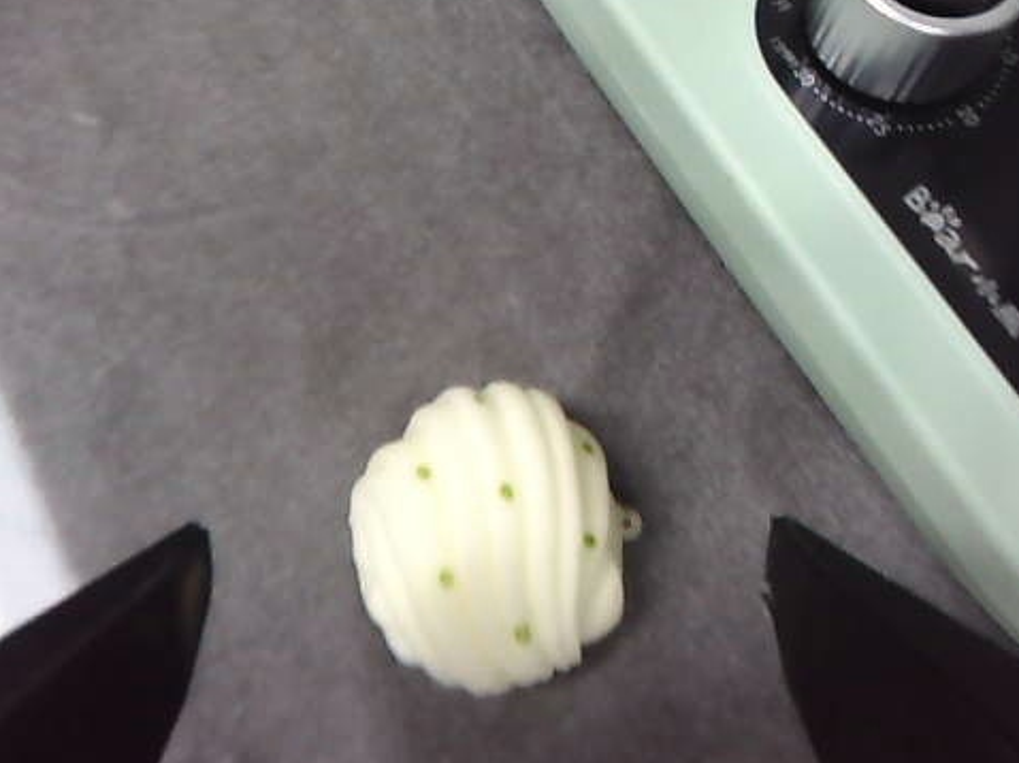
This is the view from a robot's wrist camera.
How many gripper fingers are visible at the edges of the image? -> Two gripper fingers.
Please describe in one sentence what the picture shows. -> A cream-white ridged bun with green specks rests on a grey surface between two dark gripper fingers, beside a pale green appliance with a metallic knob.
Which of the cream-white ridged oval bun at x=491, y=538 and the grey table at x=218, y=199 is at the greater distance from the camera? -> That's the grey table.
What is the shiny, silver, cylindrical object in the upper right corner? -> It is a control knob on the appliance.
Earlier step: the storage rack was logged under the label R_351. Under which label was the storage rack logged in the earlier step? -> The storage rack was logged under the label R_351.
